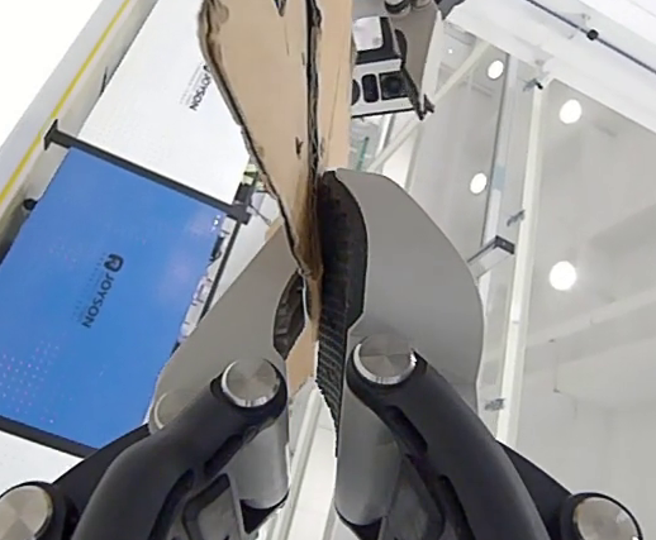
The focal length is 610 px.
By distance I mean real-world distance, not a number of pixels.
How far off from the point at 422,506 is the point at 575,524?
0.059 ft

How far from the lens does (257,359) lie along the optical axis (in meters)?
0.09

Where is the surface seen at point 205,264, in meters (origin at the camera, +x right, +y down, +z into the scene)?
(-0.599, -0.015, 2.852)

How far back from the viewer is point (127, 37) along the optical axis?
10.035ft

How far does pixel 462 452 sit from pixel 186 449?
1.30 inches

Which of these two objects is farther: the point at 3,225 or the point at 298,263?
the point at 3,225

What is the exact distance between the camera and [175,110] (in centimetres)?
294.3

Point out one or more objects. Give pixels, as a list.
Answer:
- carton [255,63]

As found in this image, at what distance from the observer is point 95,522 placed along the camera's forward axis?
0.07 meters

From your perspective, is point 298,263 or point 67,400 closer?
point 298,263

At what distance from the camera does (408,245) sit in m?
0.11

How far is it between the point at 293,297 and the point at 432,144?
6012 mm

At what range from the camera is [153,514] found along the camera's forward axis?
7.0cm

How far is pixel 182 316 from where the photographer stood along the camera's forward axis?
278.6 cm

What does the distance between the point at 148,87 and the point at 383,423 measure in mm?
3131

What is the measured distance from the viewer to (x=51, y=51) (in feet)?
1.89

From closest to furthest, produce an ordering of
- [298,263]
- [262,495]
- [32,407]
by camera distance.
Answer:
[262,495] < [298,263] < [32,407]

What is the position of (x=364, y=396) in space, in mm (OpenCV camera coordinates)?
(3, 16, 81)
